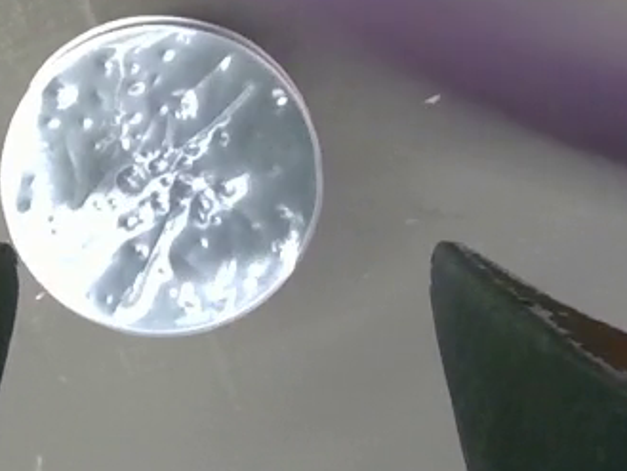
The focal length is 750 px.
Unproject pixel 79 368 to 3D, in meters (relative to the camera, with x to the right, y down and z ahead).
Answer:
(-0.099, 0.056, 0.312)

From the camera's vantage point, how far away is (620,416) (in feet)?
0.28

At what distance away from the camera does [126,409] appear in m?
0.32

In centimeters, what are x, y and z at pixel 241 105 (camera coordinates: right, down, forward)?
(-1.9, -3.3, 18.8)

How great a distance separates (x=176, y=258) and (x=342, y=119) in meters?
0.13

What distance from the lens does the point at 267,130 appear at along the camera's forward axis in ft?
0.63

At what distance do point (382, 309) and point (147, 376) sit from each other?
0.10 meters

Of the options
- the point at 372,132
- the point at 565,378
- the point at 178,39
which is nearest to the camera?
the point at 565,378

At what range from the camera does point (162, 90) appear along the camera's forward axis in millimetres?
182

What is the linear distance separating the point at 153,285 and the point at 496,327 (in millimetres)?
104

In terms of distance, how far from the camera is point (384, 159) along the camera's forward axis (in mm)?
311

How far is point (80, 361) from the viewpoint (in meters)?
0.31

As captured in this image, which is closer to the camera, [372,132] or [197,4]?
[197,4]

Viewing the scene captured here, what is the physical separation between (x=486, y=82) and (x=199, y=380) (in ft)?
0.57

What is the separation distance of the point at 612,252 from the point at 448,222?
0.257 feet

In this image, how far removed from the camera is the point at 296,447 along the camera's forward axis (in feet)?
1.13

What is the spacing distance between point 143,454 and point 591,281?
212mm

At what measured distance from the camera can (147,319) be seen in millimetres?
198

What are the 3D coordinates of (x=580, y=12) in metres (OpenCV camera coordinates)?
(0.109, -0.092, 0.309)

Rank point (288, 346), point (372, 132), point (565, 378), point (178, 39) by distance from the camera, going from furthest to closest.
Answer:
point (288, 346), point (372, 132), point (178, 39), point (565, 378)

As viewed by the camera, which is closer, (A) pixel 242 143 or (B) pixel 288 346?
(A) pixel 242 143

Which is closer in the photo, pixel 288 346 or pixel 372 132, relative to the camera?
pixel 372 132

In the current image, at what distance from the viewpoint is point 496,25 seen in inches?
11.94
